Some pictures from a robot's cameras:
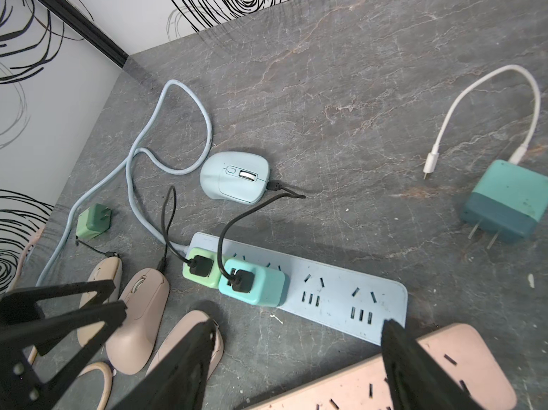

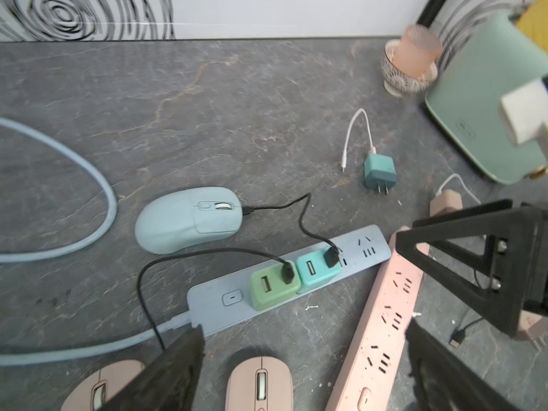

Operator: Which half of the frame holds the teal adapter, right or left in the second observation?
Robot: right
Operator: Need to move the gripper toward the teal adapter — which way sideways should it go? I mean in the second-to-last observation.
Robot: right
